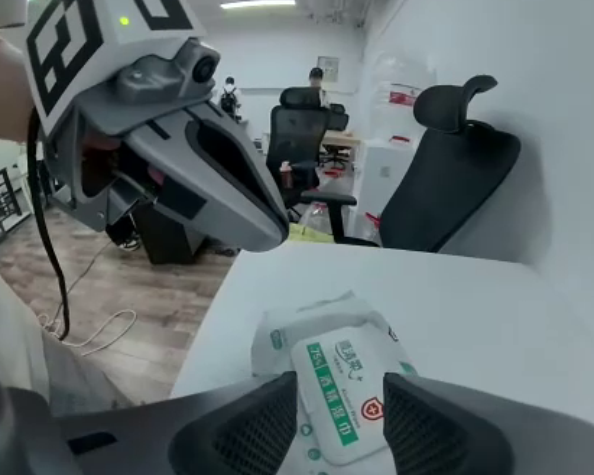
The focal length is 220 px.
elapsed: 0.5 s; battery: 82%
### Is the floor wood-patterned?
Yes, it is.

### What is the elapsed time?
The elapsed time is 0.5 s.

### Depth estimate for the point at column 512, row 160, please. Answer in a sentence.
Measured from the camera, the point at column 512, row 160 is 0.306 metres away.

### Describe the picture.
A packet of wipes lies on a white table between dark gripper jaws, with another gripper device, office chairs and people in the room behind.

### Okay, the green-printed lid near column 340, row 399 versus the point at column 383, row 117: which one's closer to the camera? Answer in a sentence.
Between the green-printed lid near column 340, row 399 and the point at column 383, row 117, the one that comes first in depth is the green-printed lid near column 340, row 399.

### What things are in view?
Wipes packet, white table, office chairs, grippers, people, cables

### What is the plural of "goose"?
The plural of "goose" is "geese".

